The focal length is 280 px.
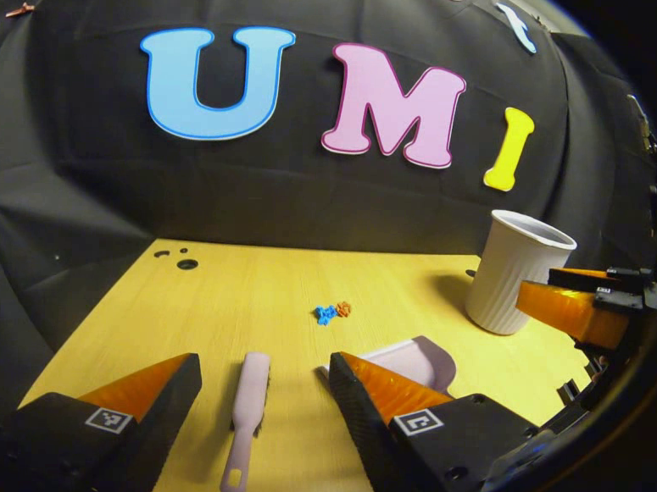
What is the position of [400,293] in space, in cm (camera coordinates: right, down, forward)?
(17.1, 12.3, 61.1)

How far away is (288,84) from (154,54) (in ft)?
0.93

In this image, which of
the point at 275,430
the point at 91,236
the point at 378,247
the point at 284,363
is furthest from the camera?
the point at 378,247

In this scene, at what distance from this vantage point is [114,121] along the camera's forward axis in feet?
1.23

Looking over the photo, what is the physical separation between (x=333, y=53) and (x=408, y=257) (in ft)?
2.08

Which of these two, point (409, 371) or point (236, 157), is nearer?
point (409, 371)

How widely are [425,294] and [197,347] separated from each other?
51.2cm

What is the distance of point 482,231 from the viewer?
0.79 m

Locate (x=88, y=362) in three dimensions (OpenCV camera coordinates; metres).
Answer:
(-0.336, 0.211, 0.247)

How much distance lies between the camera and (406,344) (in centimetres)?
44.4

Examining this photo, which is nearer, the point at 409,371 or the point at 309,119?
the point at 409,371

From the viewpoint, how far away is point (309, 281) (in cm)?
59.5

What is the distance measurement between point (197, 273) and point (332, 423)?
442mm

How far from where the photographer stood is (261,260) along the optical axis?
64.1 centimetres

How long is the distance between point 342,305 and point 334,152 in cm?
36.0

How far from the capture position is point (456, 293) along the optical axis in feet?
2.12

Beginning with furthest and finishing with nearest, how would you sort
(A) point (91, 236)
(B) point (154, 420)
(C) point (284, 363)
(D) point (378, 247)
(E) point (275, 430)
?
(D) point (378, 247) → (A) point (91, 236) → (C) point (284, 363) → (E) point (275, 430) → (B) point (154, 420)

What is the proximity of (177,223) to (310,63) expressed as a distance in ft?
1.67

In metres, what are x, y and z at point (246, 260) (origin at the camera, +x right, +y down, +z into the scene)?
(-0.196, 0.040, 0.628)

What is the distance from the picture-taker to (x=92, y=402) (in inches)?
2.35

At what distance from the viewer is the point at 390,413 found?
0.09 m

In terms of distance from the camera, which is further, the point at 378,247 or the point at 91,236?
the point at 378,247

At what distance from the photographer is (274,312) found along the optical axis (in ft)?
1.57
